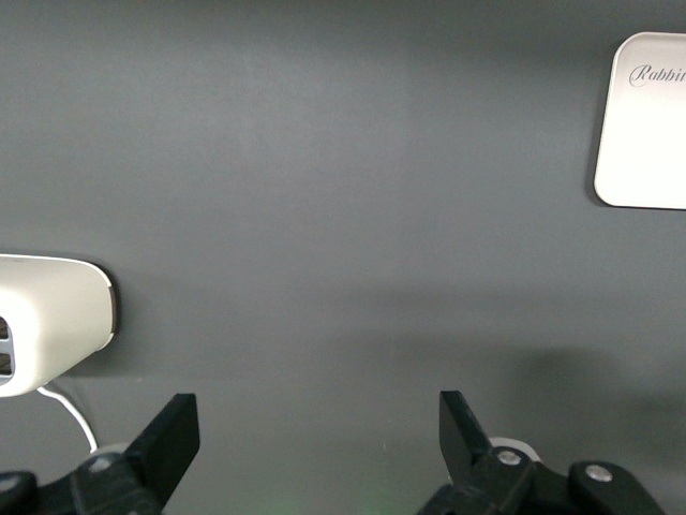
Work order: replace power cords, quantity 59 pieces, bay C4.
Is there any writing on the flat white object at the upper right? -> Yes, there is.
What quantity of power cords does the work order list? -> The work order lists 59 pieces.
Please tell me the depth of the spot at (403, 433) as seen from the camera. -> about 647 millimetres
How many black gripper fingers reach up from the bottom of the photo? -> Two fingers.
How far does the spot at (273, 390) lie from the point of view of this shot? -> about 632 millimetres
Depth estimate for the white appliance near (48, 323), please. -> about 463 millimetres
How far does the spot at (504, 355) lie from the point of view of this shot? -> about 623 millimetres
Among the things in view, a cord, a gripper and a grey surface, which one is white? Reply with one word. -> Cord
